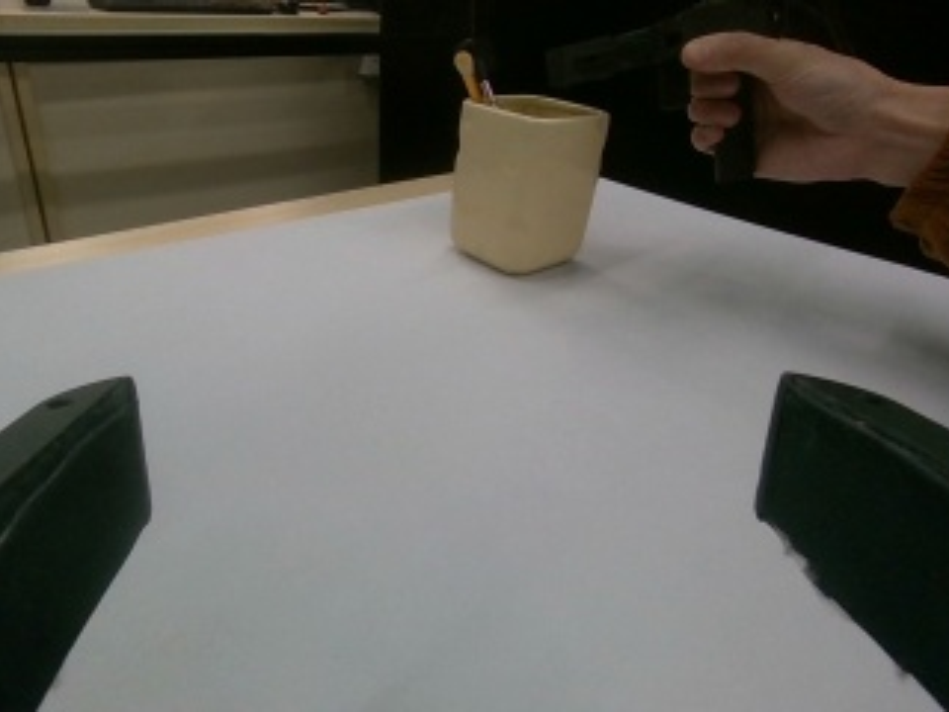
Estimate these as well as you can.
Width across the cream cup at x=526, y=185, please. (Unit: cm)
approximately 9.8 cm

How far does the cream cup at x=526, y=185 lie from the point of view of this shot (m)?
approximately 0.427 m

